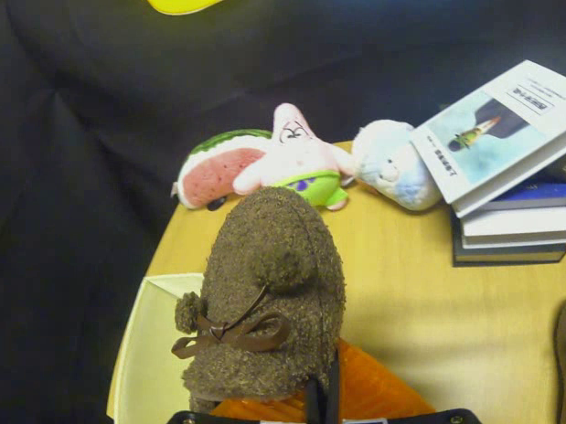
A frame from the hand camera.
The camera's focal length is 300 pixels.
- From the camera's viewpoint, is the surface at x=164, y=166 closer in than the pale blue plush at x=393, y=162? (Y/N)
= N
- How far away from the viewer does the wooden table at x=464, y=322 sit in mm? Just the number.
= 313
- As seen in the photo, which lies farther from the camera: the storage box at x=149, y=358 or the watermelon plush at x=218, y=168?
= watermelon plush
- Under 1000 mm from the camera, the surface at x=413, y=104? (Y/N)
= Y
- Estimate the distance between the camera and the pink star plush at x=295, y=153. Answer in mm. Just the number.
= 513
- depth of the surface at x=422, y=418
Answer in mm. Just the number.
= 59
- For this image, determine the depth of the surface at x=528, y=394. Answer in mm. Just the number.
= 199
